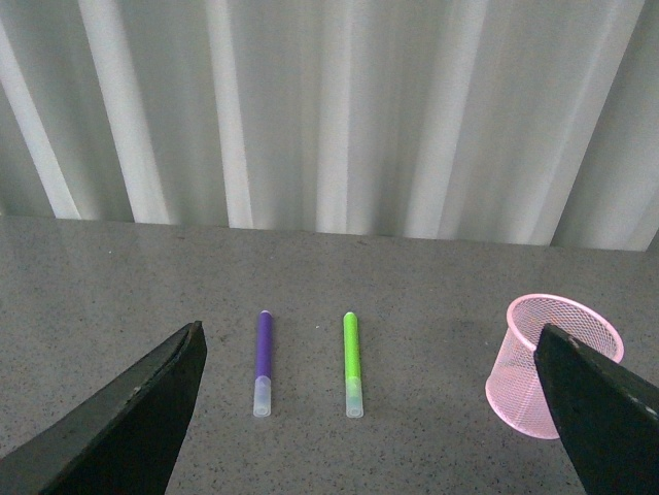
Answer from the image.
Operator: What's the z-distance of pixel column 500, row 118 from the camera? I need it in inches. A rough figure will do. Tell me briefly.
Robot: Pixel column 500, row 118 is at a depth of 23 inches.
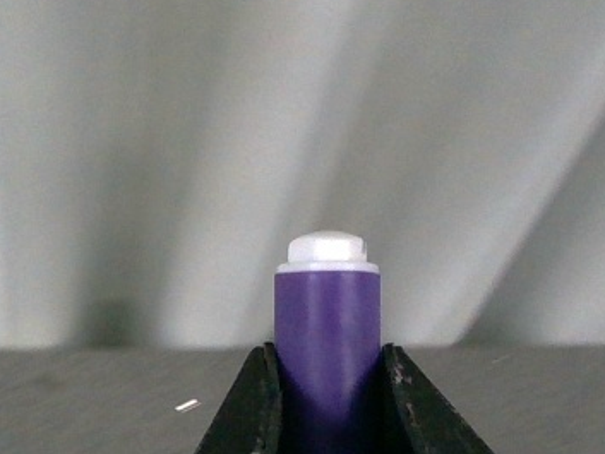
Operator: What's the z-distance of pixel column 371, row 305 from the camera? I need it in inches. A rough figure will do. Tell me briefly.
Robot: Pixel column 371, row 305 is at a depth of 4 inches.
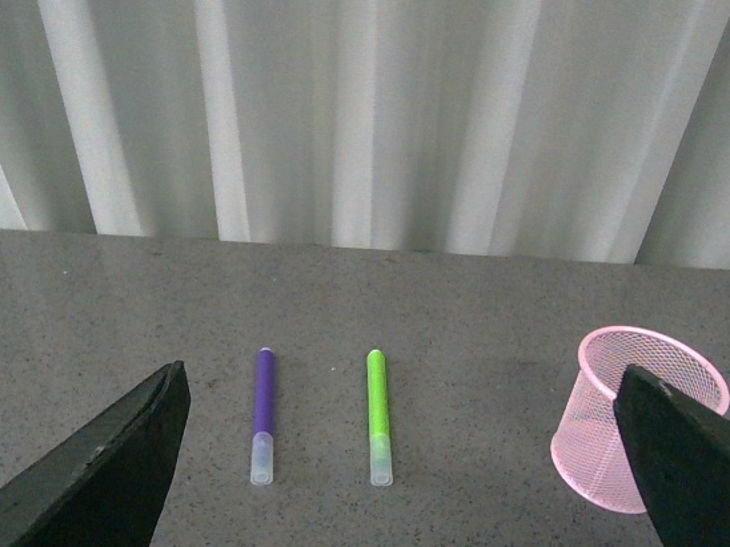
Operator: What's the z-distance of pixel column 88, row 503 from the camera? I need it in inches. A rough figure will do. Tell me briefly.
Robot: Pixel column 88, row 503 is at a depth of 3 inches.
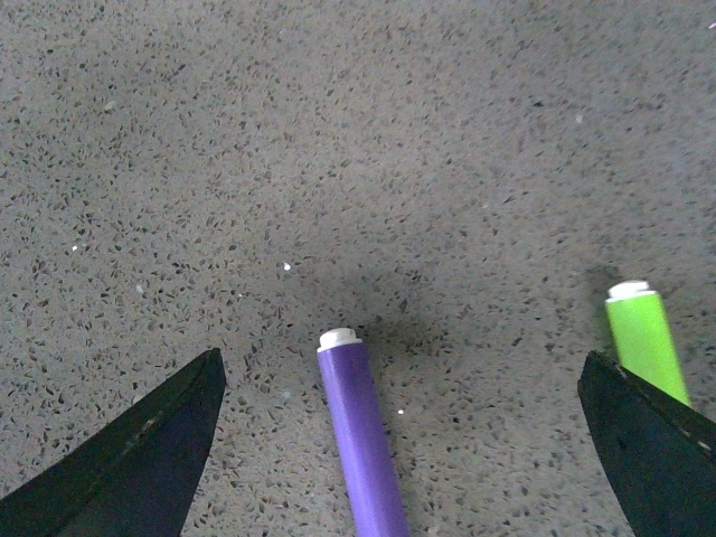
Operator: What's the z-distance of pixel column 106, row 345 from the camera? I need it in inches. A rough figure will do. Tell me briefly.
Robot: Pixel column 106, row 345 is at a depth of 6 inches.
